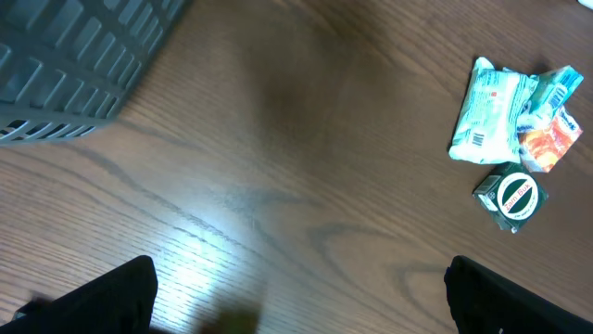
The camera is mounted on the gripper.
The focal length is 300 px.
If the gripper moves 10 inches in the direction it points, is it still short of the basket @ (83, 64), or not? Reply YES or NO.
NO
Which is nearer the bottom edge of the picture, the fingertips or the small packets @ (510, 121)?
the fingertips
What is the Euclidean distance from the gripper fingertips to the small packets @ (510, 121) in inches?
13.8 inches
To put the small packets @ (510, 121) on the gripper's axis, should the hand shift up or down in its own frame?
down
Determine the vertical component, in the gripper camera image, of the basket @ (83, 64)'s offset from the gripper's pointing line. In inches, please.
up 1.8 inches
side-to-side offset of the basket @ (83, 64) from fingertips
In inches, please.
left 5.6 inches
